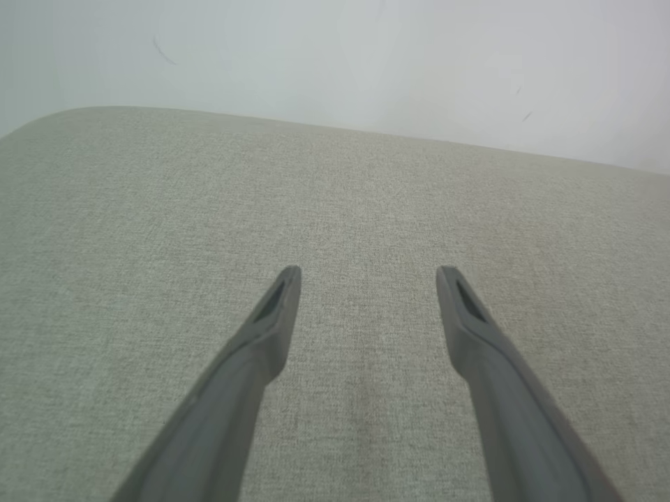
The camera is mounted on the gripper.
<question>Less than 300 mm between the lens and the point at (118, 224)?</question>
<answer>yes</answer>
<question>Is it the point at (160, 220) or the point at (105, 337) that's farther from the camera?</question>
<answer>the point at (160, 220)</answer>
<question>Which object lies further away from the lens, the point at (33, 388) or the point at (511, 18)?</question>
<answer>the point at (511, 18)</answer>
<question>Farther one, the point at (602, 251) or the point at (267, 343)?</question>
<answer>the point at (602, 251)</answer>
